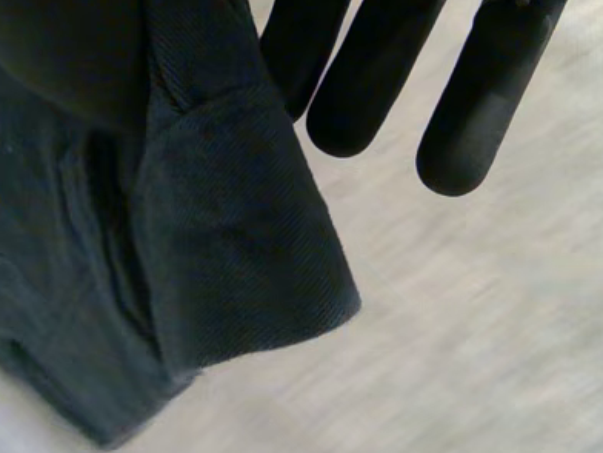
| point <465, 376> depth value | 526 mm |
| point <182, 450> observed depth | 540 mm |
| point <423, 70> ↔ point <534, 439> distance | 319 mm |
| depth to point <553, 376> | 521 mm |
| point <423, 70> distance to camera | 518 mm |
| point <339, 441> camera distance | 533 mm |
